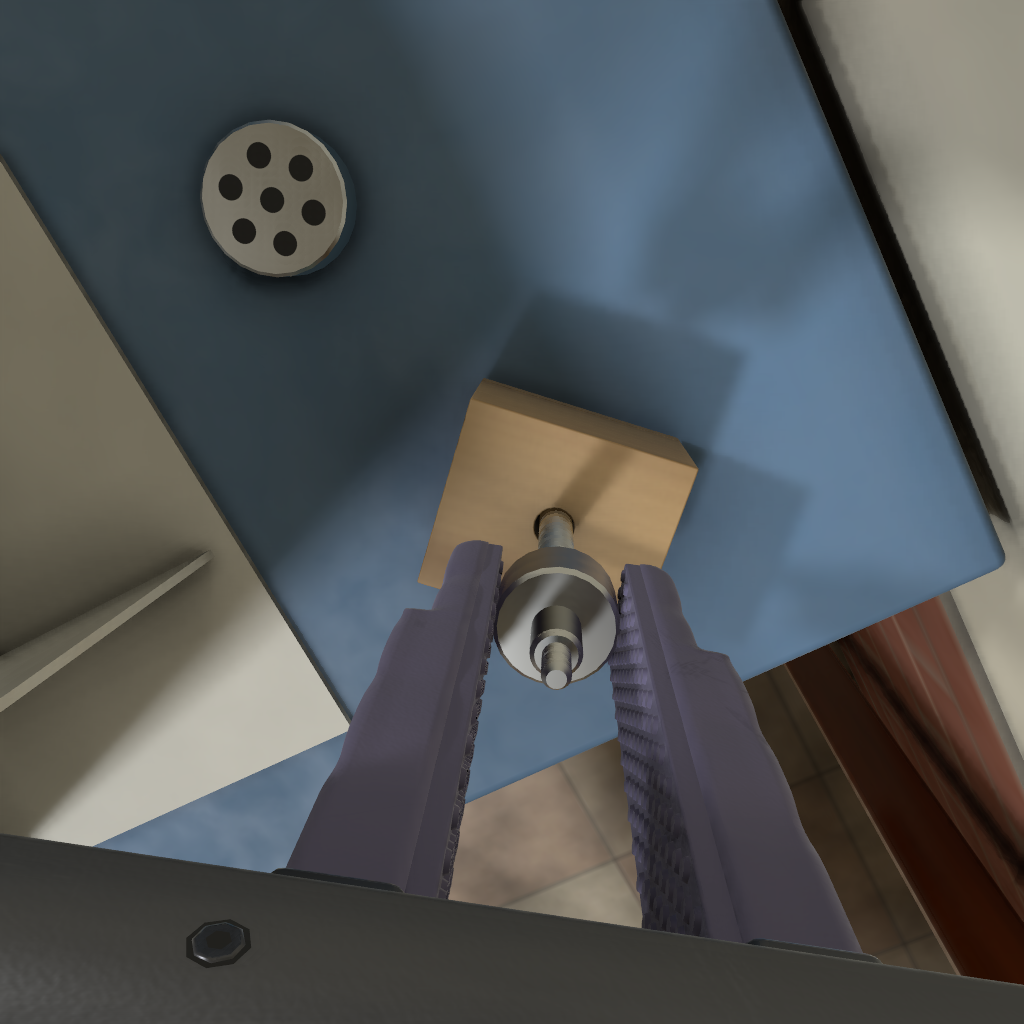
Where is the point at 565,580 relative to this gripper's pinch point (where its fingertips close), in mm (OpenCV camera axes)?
(1, -6, -18)

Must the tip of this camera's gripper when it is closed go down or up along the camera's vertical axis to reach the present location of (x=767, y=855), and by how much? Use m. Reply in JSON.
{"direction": "down", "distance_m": 0.019}

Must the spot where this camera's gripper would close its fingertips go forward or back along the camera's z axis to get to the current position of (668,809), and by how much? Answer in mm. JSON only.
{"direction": "back", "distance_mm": 90}

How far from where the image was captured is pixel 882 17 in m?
0.232

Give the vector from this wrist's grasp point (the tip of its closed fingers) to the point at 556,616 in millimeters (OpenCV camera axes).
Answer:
(-1, 1, -22)

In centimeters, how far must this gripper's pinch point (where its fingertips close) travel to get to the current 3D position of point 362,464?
12.7

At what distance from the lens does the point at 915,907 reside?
1211 millimetres

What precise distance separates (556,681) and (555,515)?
0.097 metres

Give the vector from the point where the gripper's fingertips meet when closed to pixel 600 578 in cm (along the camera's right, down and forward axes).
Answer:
(0.9, -0.6, -1.3)

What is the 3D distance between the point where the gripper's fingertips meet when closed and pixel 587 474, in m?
0.063

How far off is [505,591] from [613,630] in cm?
2.5

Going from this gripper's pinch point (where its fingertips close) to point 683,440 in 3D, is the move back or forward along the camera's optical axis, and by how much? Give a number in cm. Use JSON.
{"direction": "forward", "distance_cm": 9.5}

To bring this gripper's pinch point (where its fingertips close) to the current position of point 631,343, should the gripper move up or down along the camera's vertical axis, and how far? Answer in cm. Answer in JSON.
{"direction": "up", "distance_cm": 7.7}

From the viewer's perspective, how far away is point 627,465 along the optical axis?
0.849 feet

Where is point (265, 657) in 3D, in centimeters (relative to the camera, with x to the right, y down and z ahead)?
(-9.2, 5.4, 33.0)

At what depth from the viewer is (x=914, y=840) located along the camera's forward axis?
646 mm

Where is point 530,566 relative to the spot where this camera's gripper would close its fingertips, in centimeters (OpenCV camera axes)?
(-0.6, -0.9, -1.3)

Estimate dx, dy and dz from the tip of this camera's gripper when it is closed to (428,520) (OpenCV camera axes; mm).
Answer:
(-40, -18, 108)

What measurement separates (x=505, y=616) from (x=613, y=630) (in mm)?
24

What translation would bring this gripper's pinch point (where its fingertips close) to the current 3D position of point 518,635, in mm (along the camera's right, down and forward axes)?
(-9, 6, -14)
